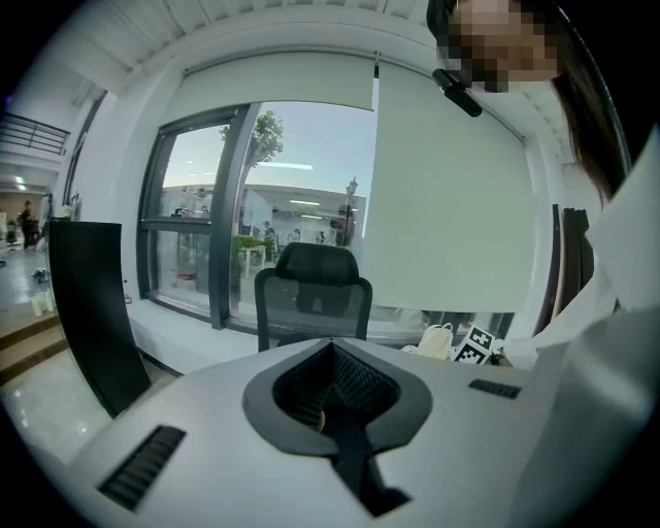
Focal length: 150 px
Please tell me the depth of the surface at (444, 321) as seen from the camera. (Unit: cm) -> 100.6 cm
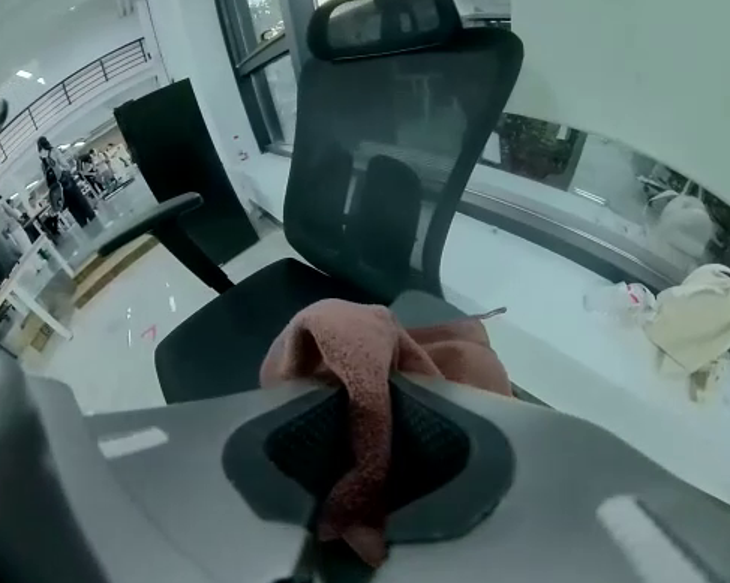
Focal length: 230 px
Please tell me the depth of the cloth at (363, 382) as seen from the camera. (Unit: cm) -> 9.8 cm
